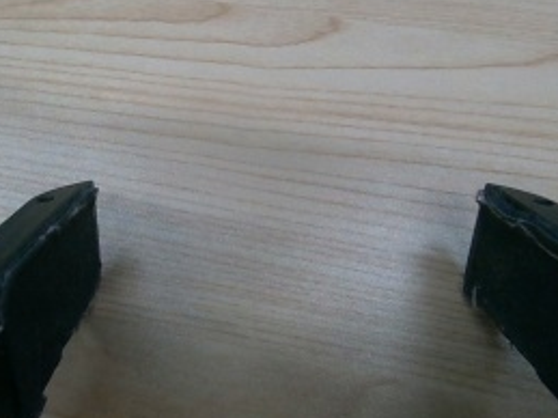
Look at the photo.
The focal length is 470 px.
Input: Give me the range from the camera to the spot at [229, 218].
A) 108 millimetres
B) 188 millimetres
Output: A
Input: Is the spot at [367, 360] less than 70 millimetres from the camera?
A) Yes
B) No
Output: B
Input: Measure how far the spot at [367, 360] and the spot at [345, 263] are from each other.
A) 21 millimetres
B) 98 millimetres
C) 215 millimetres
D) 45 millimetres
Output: A
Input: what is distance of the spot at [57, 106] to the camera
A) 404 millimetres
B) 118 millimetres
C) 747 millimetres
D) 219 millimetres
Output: B
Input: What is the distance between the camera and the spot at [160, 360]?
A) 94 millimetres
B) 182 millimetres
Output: A
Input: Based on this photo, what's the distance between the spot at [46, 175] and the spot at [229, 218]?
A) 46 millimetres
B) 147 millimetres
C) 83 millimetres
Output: A
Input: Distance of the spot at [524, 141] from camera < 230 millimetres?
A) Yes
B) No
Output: A
